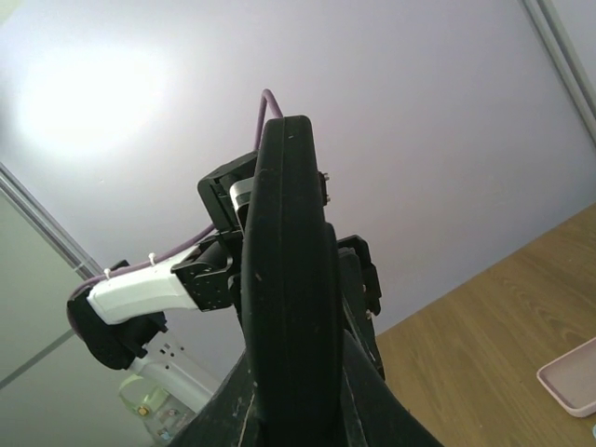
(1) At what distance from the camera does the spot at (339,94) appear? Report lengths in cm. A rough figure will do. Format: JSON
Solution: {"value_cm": 70}
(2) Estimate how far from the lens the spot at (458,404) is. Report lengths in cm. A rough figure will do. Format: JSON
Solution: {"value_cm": 52}
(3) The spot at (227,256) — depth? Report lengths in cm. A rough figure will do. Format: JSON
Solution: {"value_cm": 35}
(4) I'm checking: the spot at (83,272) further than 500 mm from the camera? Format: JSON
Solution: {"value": true}
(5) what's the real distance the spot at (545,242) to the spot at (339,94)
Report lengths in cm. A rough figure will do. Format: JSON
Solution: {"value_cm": 48}
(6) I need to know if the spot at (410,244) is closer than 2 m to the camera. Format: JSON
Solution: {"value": true}
